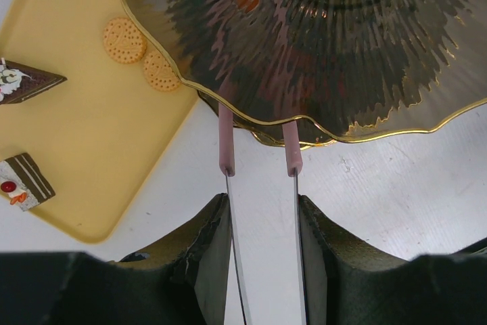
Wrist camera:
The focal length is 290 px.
**If this photo were flipped upside down, would the orange cookie near (124, 38) appear below the small cake near (24, 184)?**
Yes.

**Stitching this image onto the right end of a panorama, would the yellow tray near (94, 128) sit nearer the stitch line than the far edge?**
Yes.

**If each half of the frame held a separate inventory, which half's inventory, left or right, would contain the orange cookie near (124, 38)?**
Left.

**Suppose the planner mirrors the frame horizontally. Which side, left or right, holds the orange cookie near (124, 38)?**
Right.

**Which half of a mirrored copy of this photo contains the small cake near (24, 184), left or right?**
Right.

